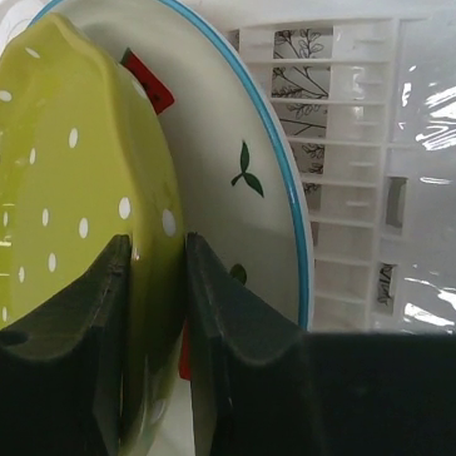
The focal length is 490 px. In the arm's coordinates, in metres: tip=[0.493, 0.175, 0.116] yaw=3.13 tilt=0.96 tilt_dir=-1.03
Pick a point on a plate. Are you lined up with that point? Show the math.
Plate: pixel (242, 196)
Going straight down, the gripper lands at: (263, 215)
Error right in the picture ≈ 0.019 m (as if seen from straight overhead; perspective puts the point's pixel left of the landing spot)
Error up in the picture ≈ 0.015 m
Picture right, in the arm's axes = (cos(yaw), sin(yaw)) = (cos(3.13), sin(3.13)) = (-1.000, 0.012)
Picture up, in the arm's axes = (-sin(yaw), cos(yaw)) = (-0.012, -1.000)
Move = error right × picture right + error up × picture up = 0.019 × (-1.000, 0.012) + 0.015 × (-0.012, -1.000) = (-0.019, -0.015) m
Goal = tip + move = (0.493, 0.175) + (-0.019, -0.015) = (0.474, 0.160) m
Distance to move = √((-0.019)² + (-0.015)²) = 0.024 m
Lined up (within 0.02 m)? 0.024 ≥ 0.02, so no
